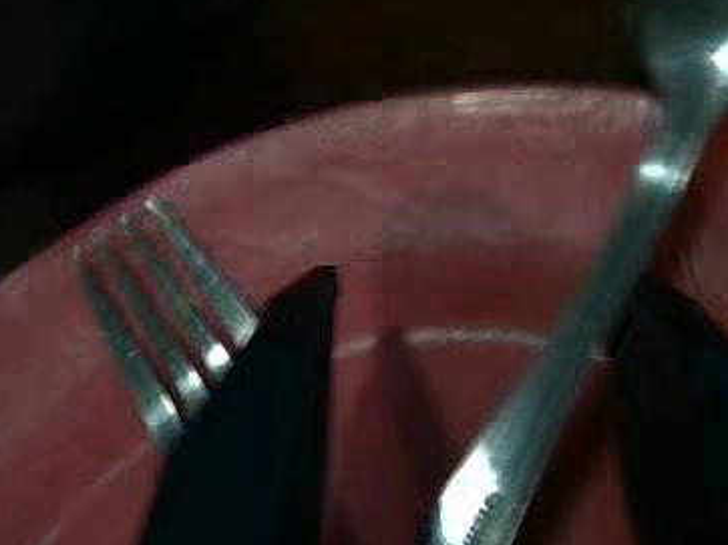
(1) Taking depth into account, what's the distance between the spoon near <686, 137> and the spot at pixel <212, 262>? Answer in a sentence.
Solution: A string stretched from the spoon near <686, 137> to the spot at pixel <212, 262> would measure 2.7 inches.
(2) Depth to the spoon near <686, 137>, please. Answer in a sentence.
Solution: The depth of the spoon near <686, 137> is 4.1 inches.
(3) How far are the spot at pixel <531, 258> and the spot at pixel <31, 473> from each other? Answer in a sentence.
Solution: The 3D distance between the spot at pixel <531, 258> and the spot at pixel <31, 473> comes to 3.2 inches.
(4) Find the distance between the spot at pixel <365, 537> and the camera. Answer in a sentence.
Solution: The distance from the camera to the spot at pixel <365, 537> is 4.4 inches.
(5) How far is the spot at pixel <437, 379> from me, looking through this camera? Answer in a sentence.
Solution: Seen from the camera, the spot at pixel <437, 379> lies at a depth of 4.6 inches.
